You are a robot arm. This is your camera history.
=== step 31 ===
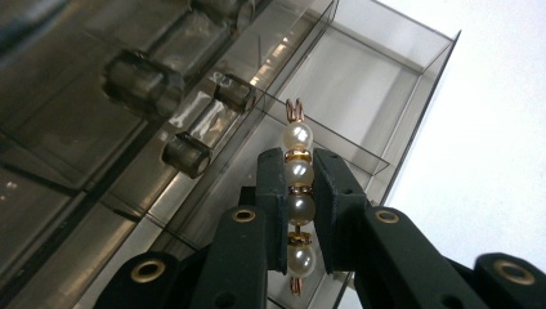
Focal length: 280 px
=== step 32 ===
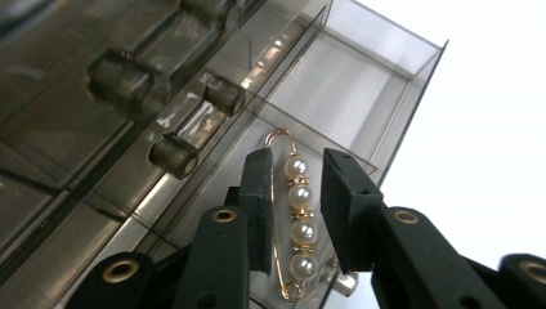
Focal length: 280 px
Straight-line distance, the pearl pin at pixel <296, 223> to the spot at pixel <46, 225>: 3.0 inches.
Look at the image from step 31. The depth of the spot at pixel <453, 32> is 7.0 inches.
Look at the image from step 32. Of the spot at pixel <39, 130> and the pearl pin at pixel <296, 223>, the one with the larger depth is the pearl pin at pixel <296, 223>.
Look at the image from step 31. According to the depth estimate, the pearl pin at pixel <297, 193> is 3.7 inches from the camera.
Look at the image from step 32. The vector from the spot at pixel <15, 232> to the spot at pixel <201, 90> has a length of 2.2 inches.
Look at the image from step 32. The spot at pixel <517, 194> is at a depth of 5.8 inches.
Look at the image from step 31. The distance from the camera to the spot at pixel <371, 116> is 6.0 inches.
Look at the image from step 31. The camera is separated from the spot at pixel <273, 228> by 3.0 inches.
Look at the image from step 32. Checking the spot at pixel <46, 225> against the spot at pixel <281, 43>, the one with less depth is the spot at pixel <46, 225>.
